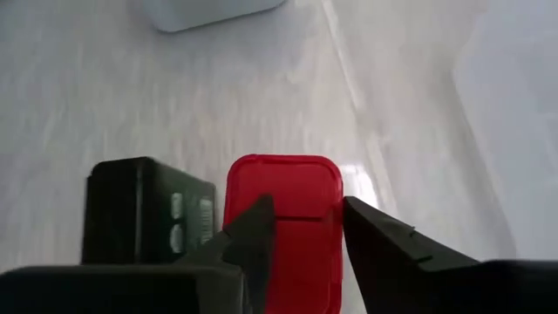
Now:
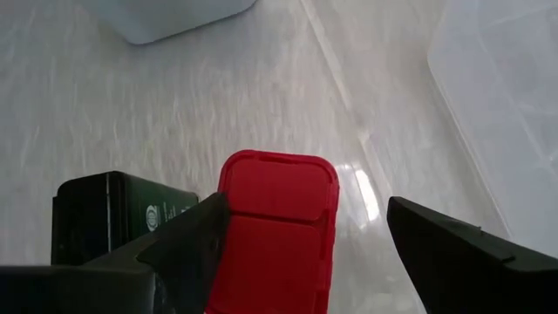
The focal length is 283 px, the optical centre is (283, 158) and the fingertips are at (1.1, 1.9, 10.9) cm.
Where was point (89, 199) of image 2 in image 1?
[119, 182]
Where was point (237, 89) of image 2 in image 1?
[259, 85]
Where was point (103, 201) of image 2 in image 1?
[134, 185]
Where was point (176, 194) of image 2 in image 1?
[197, 183]
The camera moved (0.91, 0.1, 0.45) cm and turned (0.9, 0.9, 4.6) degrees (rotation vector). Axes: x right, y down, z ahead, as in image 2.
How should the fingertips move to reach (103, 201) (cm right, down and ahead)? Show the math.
Match in image 1: (134, 185)
Lens distortion: small
Without the rotation = (134, 185) rotated by (-0.9, -0.9, -4.6) degrees = (131, 202)
Shift in x = 131 - 103 = 28 px
Pixels from centre = 131 - 283 = -152 px
Depth = (focal length · move right - pixels from centre · move ahead) / shift = (283 · 0.91 - (-152) · 0.45) / 28 = (257.53 - (-68.4)) / 28 = 325.93 / 28 = 11.6 cm
Right of the camera = (x - centre x) · depth / focal length = (103 - 283) · 11.6 / 283 = -7.4 cm
Down from the camera = (y - centre y) · depth / focal length = (201 - 158) · 11.6 / 283 = 1.8 cm
From the fingertips = (right, down, depth) - fingertips = (-7.4, 1.8, 11.6) - (1.1, 1.9, 10.9) = (-8.5, -0.1, 0.7) cm
Is that point where the fingertips would close? no
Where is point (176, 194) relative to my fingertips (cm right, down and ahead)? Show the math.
Match in image 1: (197, 183)
Lens distortion: small
Without the rotation = (197, 183) rotated by (-0.9, -0.9, -4.6) degrees = (194, 195)
Shift in x = 194 - 176 = 18 px
Pixels from centre = 194 - 283 = -89 px
Depth = (focal length · move right - pixels from centre · move ahead) / shift = (283 · 0.91 - (-89) · 0.45) / 18 = (257.53 - (-40.05)) / 18 = 297.58 / 18 = 16.5 cm
Right of the camera = (x - centre x) · depth / focal length = (176 - 283) · 16.5 / 283 = -6.2 cm
Down from the camera = (y - centre y) · depth / focal length = (194 - 158) · 16.5 / 283 = 2.1 cm
From the fingertips = (right, down, depth) - fingertips = (-6.2, 2.1, 16.5) - (1.1, 1.9, 10.9) = (-7.3, 0.2, 5.6) cm
Is that point where the fingertips would close? no
